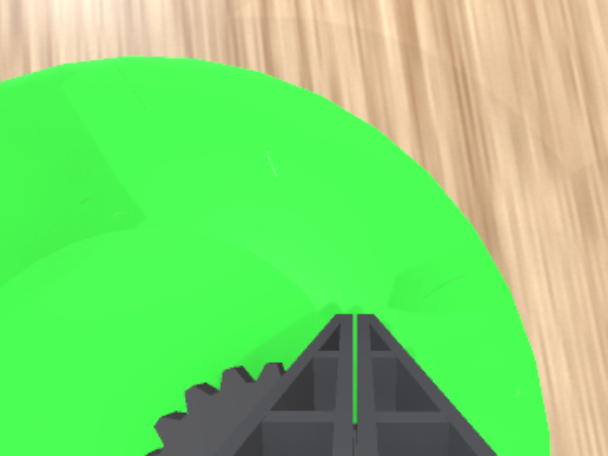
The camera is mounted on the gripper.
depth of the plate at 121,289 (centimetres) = 16.3
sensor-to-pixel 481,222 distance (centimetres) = 16.5
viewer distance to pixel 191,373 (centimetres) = 15.8
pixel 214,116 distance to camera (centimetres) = 15.9
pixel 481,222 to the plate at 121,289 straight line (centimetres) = 9.5
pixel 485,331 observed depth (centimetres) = 14.3
